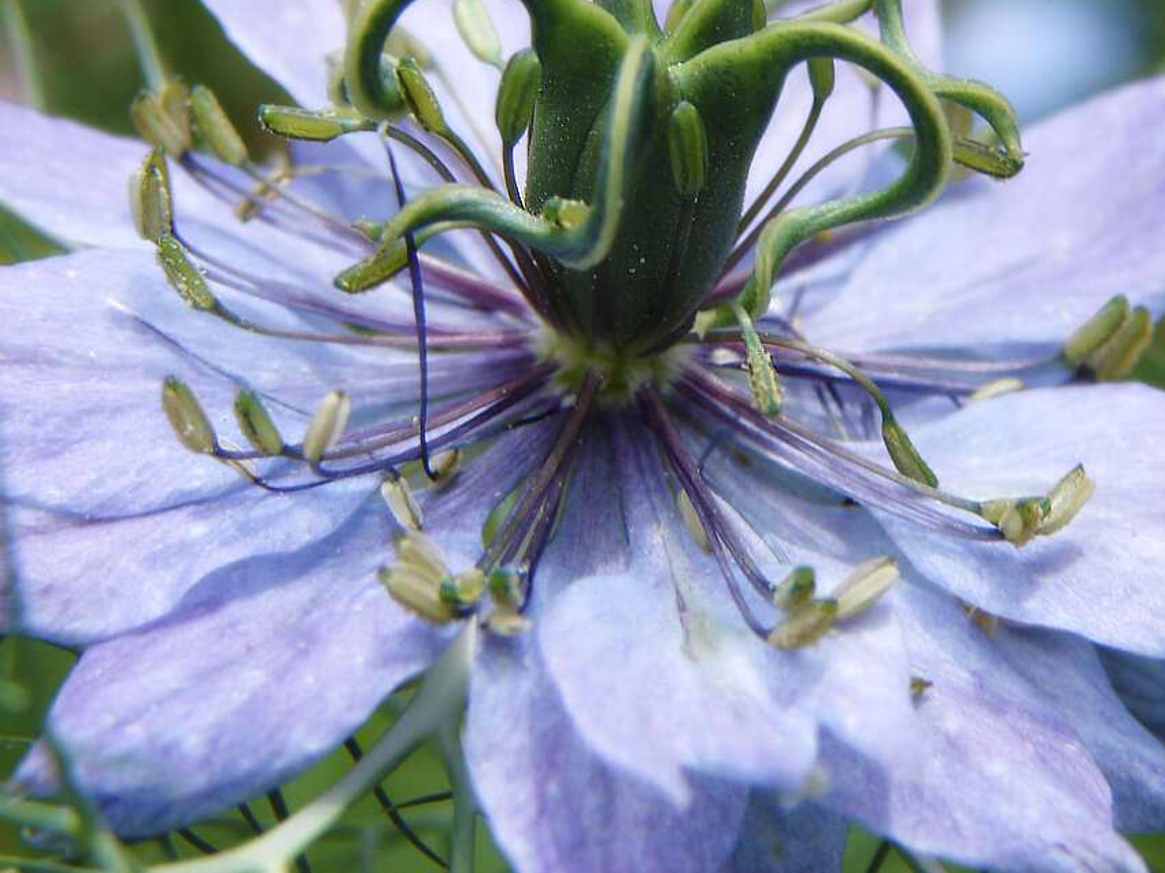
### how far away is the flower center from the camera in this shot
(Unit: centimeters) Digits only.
7.1

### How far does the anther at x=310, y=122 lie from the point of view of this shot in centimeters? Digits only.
7.4

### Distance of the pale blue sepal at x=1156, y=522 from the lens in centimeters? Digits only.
7.3

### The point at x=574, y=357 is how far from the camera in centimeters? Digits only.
7.9

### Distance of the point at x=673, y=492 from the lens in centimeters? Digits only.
7.6

